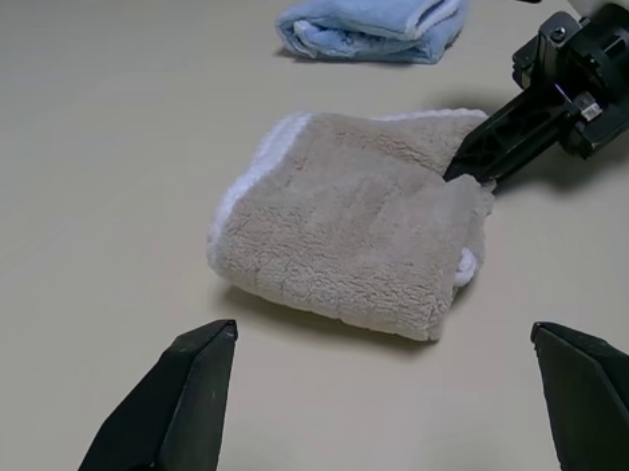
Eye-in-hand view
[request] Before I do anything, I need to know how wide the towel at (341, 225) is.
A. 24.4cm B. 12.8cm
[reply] B.
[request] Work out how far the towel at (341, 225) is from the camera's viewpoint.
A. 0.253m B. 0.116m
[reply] A.
